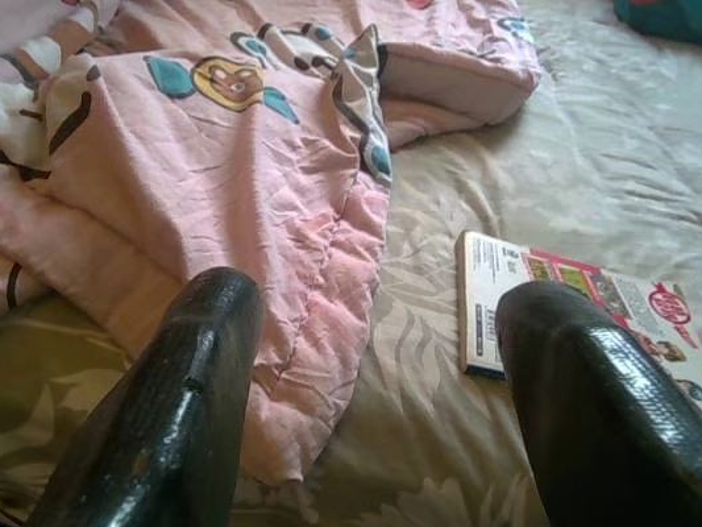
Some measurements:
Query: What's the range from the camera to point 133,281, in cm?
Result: 35.6 centimetres
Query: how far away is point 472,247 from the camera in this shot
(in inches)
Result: 19.1 inches
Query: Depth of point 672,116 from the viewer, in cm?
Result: 86.1 centimetres
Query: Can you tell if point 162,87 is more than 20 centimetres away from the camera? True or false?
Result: true
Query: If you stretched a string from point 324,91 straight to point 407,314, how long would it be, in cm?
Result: 27.9 centimetres
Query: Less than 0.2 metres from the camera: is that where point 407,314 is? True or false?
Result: false
